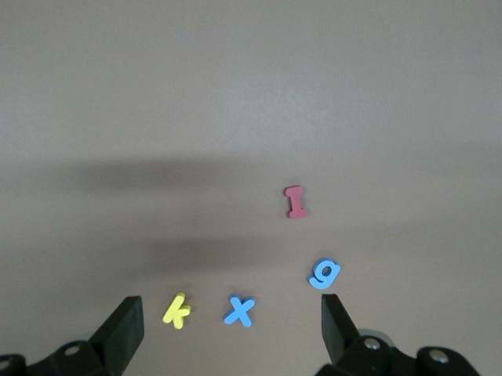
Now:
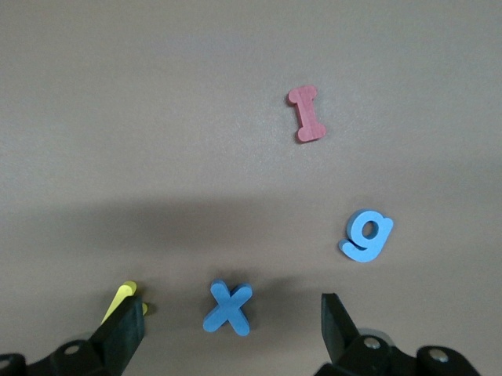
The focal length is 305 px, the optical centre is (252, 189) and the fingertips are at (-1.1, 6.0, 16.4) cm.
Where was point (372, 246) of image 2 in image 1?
[327, 280]
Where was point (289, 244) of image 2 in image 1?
[278, 276]
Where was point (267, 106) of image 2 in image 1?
[271, 195]
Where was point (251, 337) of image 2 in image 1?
[252, 327]
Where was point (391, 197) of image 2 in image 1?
[341, 252]
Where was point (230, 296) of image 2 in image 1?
[241, 304]
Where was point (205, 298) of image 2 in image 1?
[226, 304]
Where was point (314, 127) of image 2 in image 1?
[299, 211]
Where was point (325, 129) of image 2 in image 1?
[306, 212]
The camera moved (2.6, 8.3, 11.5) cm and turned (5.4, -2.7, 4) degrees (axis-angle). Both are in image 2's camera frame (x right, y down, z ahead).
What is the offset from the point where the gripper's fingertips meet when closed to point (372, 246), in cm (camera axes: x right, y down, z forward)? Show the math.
In image 1: (327, 280)
Lens distortion: small
Corrected for the turn = (327, 280) rotated by (-5.4, 2.7, -4) degrees = (353, 307)
Parallax in y = 307 - 246 = 61 px
Pixels from centre = 307 - 189 = 118 px
Depth = (focal length * move down - pixels from centre * move ahead) / parallax = (305 * 8.3 - 118 * 11.5) / 61 = (2531.5 - 1357) / 61 = 1174.5 / 61 = 19.3 cm
Right of the camera = (x - centre x) * depth / focal length = (372 - 252) * 19.3 / 305 = 7.6 cm
Down from the camera = (y - centre y) * depth / focal length = (246 - 189) * 19.3 / 305 = 3.6 cm
From the fingertips = (right, down, depth) - fingertips = (7.6, 3.6, 19.3) - (-1.1, 6.0, 16.4) = (8.7, -2.4, 2.9) cm
Between the fingers? no
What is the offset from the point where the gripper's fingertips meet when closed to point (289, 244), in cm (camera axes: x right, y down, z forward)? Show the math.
In image 1: (278, 276)
Lens distortion: small
Corrected for the turn = (278, 276) rotated by (-5.4, 2.7, -4) degrees = (301, 306)
Parallax in y = 306 - 244 = 62 px
Pixels from centre = 306 - 189 = 117 px
Depth = (focal length * move down - pixels from centre * move ahead) / parallax = (305 * 8.3 - 117 * 11.5) / 62 = (2531.5 - 1345.5) / 62 = 1186 / 62 = 19.1 cm
Right of the camera = (x - centre x) * depth / focal length = (289 - 252) * 19.1 / 305 = 2.3 cm
Down from the camera = (y - centre y) * depth / focal length = (244 - 189) * 19.1 / 305 = 3.4 cm
From the fingertips = (right, down, depth) - fingertips = (2.3, 3.4, 19.1) - (-1.1, 6.0, 16.4) = (3.4, -2.6, 2.7) cm
Between the fingers? no
